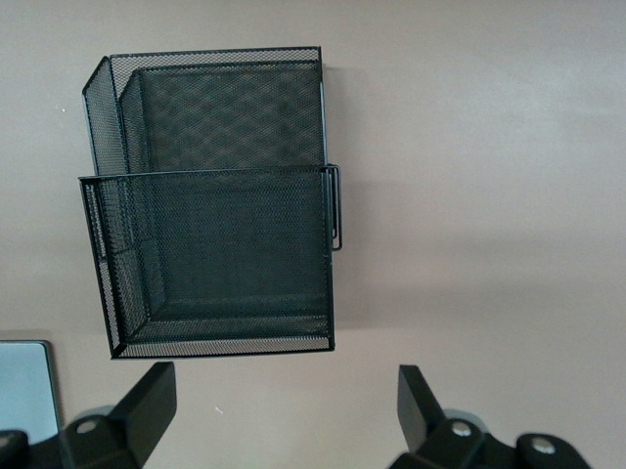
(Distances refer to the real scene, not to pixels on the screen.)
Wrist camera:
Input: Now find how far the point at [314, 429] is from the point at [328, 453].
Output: From the point at [328, 453] to the point at [314, 429] it is 5.1 cm.
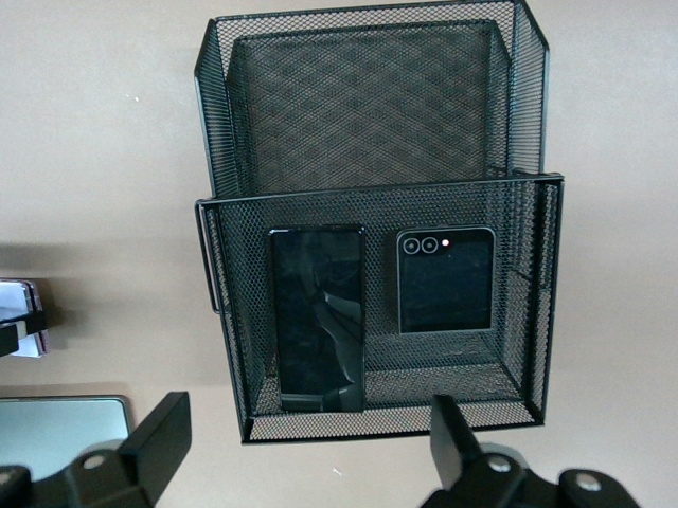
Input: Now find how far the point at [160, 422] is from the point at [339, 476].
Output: From the point at [339, 476] to the point at [160, 422] it is 46.3 cm.
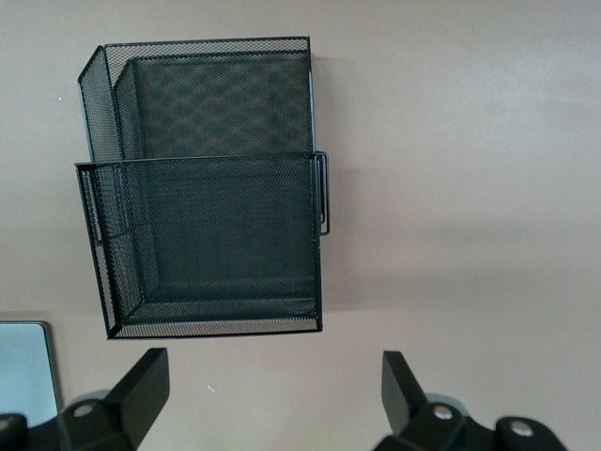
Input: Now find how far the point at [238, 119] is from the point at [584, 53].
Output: From the point at [584, 53] to the point at [238, 119] it is 47.8 cm.
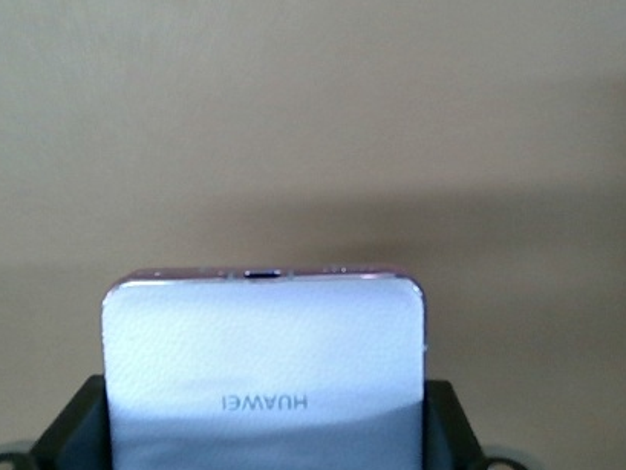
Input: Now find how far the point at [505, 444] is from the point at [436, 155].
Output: From the point at [436, 155] to the point at [505, 444] it is 16.0 cm.
